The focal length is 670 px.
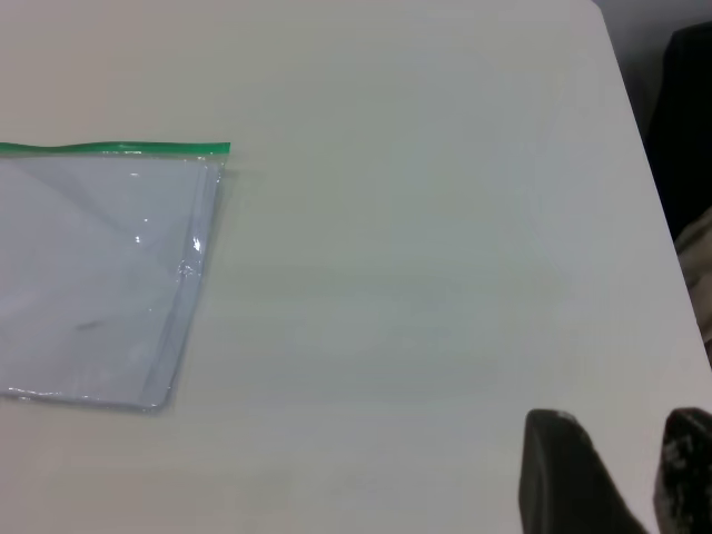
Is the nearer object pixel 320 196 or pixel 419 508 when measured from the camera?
pixel 419 508

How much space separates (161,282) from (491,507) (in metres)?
0.29

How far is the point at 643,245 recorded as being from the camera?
1.809ft

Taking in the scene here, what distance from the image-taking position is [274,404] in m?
0.48

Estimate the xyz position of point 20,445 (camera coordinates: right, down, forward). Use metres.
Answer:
(-0.225, 0.118, 0.468)

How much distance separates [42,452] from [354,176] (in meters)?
0.32

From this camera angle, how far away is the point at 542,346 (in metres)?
0.50

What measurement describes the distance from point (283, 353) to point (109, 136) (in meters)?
0.27

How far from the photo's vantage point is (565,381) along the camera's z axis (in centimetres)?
49.0

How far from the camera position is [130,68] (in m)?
0.65

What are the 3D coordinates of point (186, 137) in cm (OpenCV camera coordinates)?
(-14.7, -12.2, 61.0)

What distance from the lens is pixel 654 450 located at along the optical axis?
464 mm

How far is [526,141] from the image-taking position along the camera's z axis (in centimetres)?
60.8

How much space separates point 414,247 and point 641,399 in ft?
0.66

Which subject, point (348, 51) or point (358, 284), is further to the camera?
point (348, 51)

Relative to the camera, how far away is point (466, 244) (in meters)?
0.55

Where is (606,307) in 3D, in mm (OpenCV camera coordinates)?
(196, 27, 521)

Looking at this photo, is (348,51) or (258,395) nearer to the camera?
(258,395)

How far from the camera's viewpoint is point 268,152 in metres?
0.60

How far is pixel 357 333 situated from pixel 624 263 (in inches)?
8.73

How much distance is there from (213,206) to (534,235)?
0.27m
